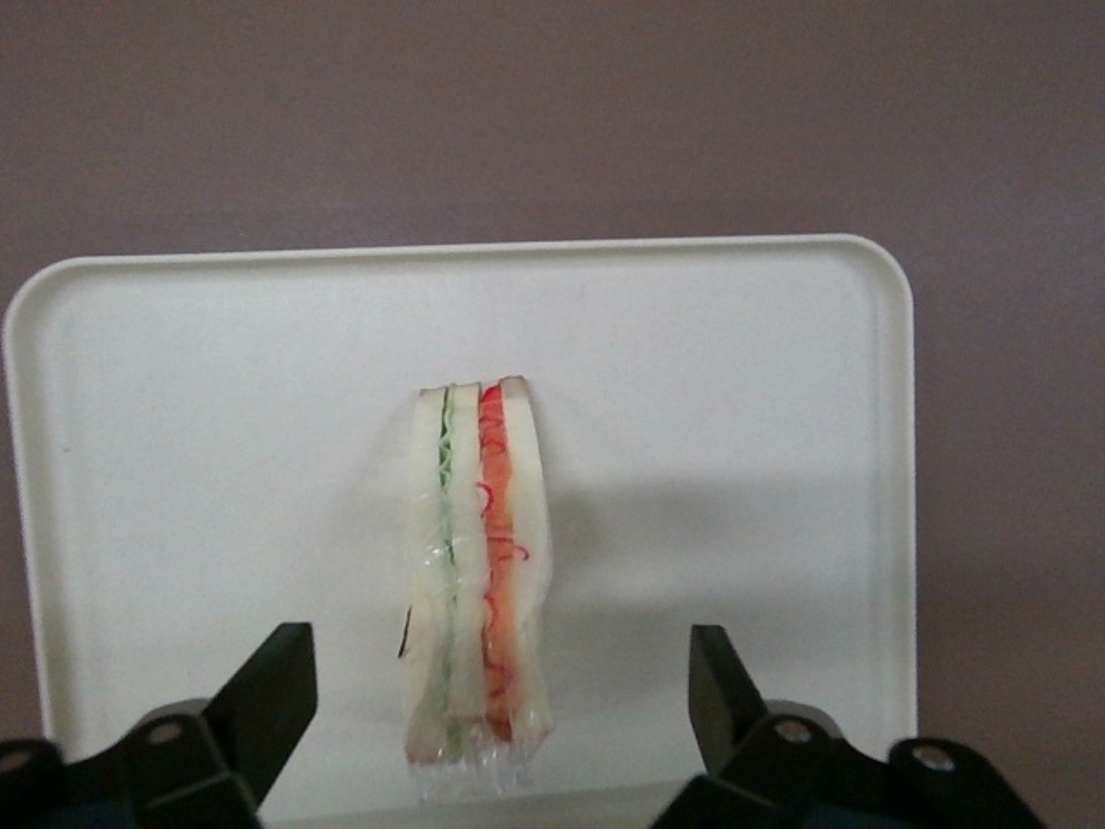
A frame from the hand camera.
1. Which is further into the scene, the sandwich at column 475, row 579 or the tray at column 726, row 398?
the tray
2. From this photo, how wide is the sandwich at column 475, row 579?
0.048 m
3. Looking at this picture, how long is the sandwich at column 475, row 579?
0.143 m
